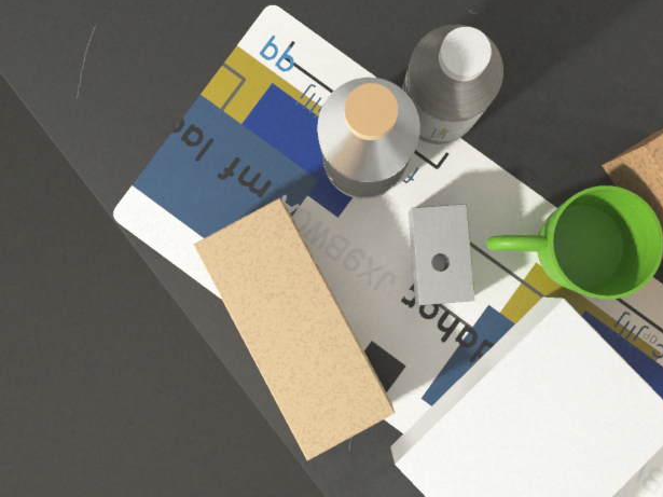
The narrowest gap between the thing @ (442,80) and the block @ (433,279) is 5 cm.
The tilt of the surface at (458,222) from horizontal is 0 degrees.
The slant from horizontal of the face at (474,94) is 59 degrees.
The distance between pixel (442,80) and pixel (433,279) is 15 cm.
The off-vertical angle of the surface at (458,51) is 90 degrees.
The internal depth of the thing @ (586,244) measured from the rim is 6 cm.
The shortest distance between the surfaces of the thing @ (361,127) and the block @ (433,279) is 2 cm.
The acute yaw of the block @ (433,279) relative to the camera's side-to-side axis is 86 degrees.
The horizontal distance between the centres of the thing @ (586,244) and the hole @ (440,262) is 11 cm.
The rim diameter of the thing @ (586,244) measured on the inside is 7 cm.
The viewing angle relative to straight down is 3 degrees.
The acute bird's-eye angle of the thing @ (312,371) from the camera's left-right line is 62 degrees.
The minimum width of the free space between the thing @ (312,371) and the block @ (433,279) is 5 cm.
